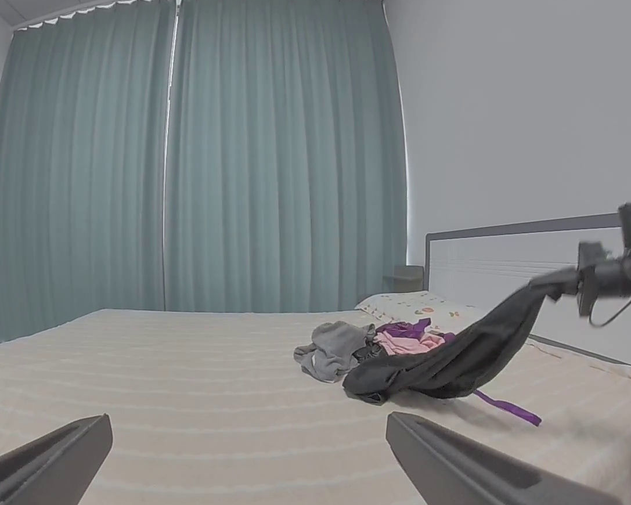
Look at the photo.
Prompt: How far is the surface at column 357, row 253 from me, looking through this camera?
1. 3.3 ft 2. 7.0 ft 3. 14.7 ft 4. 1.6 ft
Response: 2. 7.0 ft

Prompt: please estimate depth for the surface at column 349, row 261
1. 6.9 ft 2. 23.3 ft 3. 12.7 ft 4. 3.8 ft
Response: 1. 6.9 ft

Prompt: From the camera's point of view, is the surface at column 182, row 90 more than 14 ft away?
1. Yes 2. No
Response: 2. No

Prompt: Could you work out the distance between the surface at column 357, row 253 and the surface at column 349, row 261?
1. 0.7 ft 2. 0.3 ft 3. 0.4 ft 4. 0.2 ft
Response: 2. 0.3 ft

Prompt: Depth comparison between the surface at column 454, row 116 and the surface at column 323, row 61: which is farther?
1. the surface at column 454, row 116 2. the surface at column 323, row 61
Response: 2. the surface at column 323, row 61

